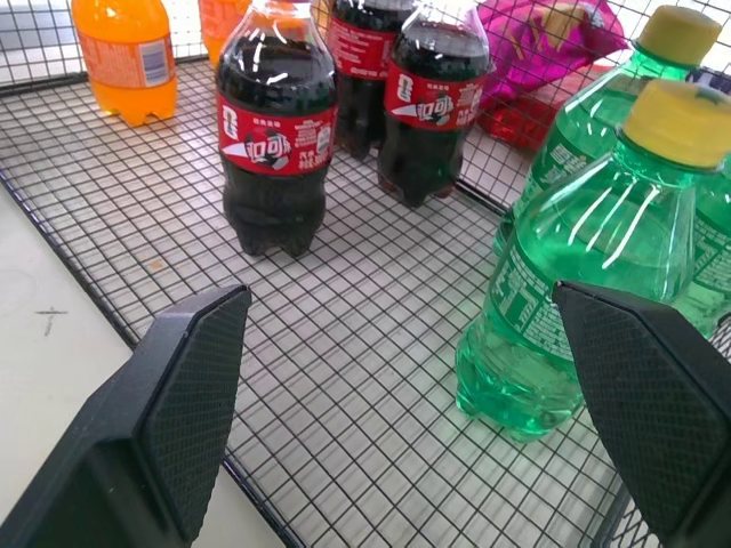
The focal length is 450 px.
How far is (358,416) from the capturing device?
0.720 feet

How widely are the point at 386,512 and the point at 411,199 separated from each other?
21.6 centimetres

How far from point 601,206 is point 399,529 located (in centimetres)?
14.8

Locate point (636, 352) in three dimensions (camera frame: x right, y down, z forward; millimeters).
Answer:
(46, 13, 75)

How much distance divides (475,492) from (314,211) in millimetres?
170

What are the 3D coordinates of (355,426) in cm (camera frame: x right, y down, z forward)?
(-0.3, 7.4, 21.5)

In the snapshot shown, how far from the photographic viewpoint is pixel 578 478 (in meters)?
0.215

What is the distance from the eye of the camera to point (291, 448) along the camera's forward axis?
20.3 cm

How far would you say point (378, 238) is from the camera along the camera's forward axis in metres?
0.316

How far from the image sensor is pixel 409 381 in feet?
0.780

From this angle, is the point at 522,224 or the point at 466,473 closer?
the point at 522,224

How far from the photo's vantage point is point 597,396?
3.38 inches

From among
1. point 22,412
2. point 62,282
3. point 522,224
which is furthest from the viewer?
point 62,282

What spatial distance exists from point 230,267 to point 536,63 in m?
0.322

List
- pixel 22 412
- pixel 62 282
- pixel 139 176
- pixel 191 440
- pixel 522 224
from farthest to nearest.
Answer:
pixel 139 176 > pixel 62 282 > pixel 22 412 > pixel 522 224 > pixel 191 440

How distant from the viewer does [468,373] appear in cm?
20.9

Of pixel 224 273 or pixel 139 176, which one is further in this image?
pixel 139 176

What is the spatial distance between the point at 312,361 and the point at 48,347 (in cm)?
12.9

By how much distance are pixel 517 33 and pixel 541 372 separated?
12.91 inches

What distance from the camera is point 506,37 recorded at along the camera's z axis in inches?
15.50

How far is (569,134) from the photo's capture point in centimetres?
23.4

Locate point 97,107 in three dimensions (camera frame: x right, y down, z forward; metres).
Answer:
(-0.219, -0.135, 0.373)

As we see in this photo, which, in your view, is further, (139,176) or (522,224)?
(139,176)
